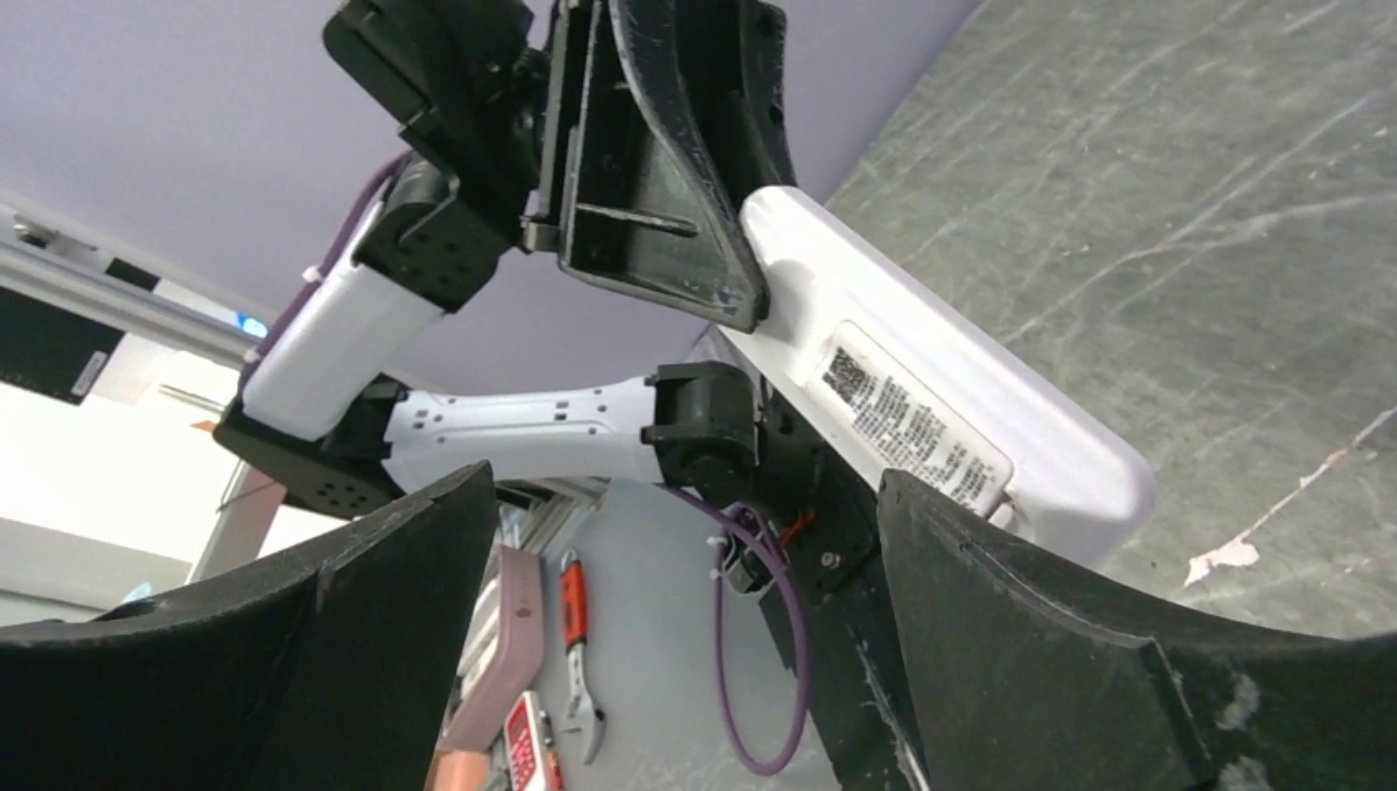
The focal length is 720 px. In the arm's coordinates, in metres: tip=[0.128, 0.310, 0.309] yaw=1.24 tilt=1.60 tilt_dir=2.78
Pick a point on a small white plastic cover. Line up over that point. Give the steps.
Small white plastic cover: at (918, 396)
Where the gripper would land: (1273, 753)
Error right in the image ≈ 0.032 m (measured parallel to the ground, though from here the point appears left of the landing spot)
Error up in the image ≈ 0.026 m
Image right, in the arm's axes = (cos(yaw), sin(yaw)) = (cos(1.24), sin(1.24)) = (0.325, 0.946)
Image up, in the arm's axes = (-sin(yaw), cos(yaw)) = (-0.946, 0.325)
Move = error right * image right + error up * image up = 0.032 * (0.325, 0.946) + 0.026 * (-0.946, 0.325) = (-0.014, 0.039) m
Goal = tip + move = (0.128, 0.310) + (-0.014, 0.039) = (0.114, 0.349) m
Distance to move = sqrt((-0.014)^2 + 0.039^2) = 0.041 m
Lined up before the move (within 0.02 m)? 0.041 >= 0.02, so no
